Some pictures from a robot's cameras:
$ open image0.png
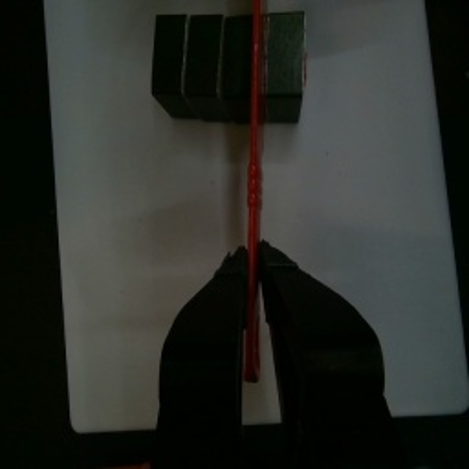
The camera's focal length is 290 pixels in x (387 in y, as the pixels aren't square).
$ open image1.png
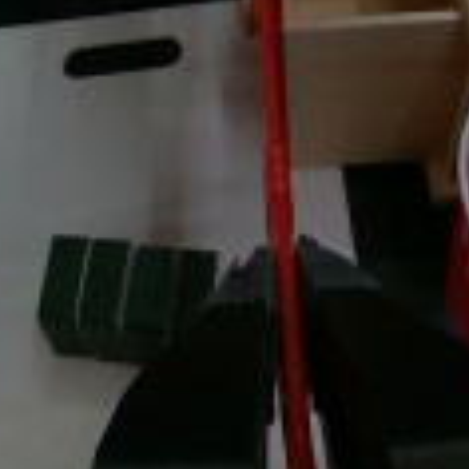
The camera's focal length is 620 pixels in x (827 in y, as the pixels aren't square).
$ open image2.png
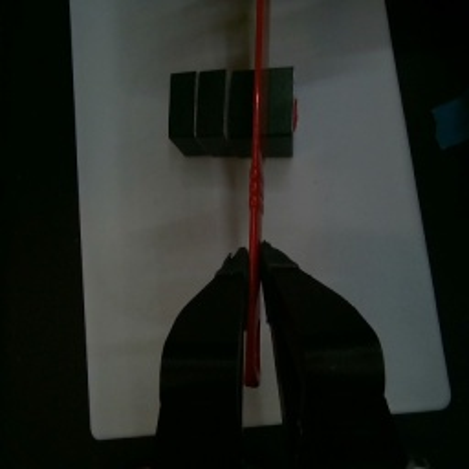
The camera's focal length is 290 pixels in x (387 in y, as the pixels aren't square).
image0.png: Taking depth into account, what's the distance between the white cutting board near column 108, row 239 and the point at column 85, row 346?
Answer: around 0.064 m
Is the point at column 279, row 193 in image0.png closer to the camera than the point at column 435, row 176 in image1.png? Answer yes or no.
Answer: yes
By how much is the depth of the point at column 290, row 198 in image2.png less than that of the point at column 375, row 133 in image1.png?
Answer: 0.145 m
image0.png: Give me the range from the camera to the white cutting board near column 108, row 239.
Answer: around 0.207 m
